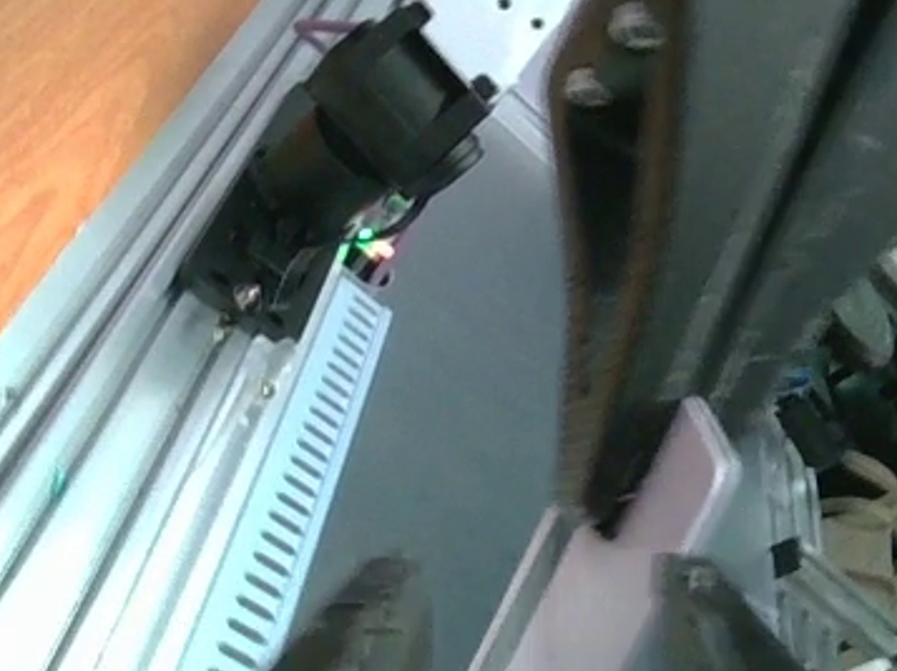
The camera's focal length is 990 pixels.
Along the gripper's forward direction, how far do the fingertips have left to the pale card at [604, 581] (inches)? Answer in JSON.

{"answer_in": 0.6}

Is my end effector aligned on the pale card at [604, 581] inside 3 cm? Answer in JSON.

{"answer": true}

